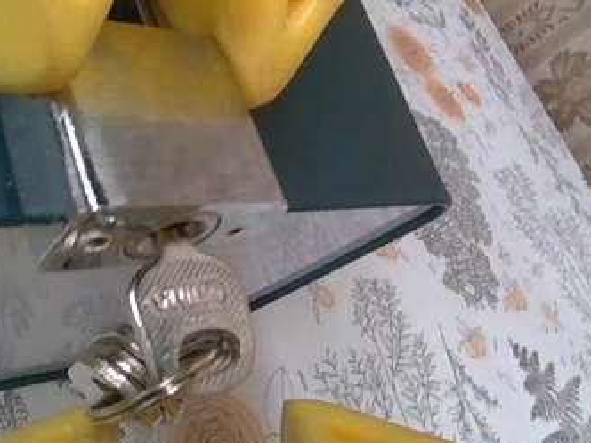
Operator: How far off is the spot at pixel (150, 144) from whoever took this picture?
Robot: 7.0 cm from the camera.
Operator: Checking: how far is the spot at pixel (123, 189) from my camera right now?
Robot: Looks like 6.6 cm.
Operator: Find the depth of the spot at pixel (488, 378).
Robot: 34.2 cm from the camera.
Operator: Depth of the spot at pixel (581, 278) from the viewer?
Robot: About 45.9 cm.
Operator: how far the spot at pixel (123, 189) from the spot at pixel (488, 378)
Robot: About 30.5 cm.
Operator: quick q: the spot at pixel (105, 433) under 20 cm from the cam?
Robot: Yes.
